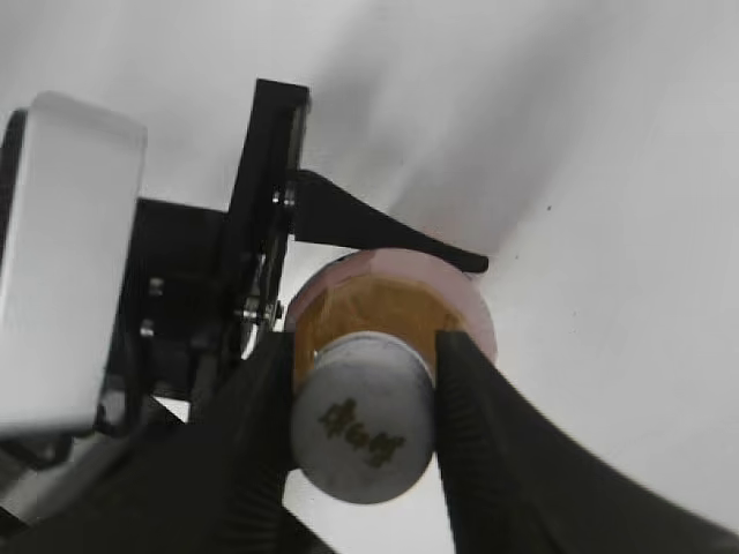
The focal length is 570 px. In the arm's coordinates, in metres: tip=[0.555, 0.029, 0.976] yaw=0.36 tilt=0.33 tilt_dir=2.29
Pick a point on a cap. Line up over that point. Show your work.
Cap: pixel (363, 416)
Spot straight below the gripper: (366, 374)
Error right in the image ≈ 0.002 m
Error up in the image ≈ -0.002 m
Image right, in the arm's axes = (cos(yaw), sin(yaw)) = (cos(0.36), sin(0.36)) = (0.936, 0.352)
Image up, in the arm's axes = (-sin(yaw), cos(yaw)) = (-0.352, 0.936)
Move = error right × image right + error up × image up = 0.002 × (0.936, 0.352) + (-0.002) × (-0.352, 0.936) = (0.003, -0.001) m
Goal = tip + move = (0.555, 0.029) + (0.003, -0.001) = (0.558, 0.028) m
Distance to move = √(0.003² + (-0.001)²) = 0.003 m
Already lined up (within 0.02 m)? 0.003 < 0.02, so yes
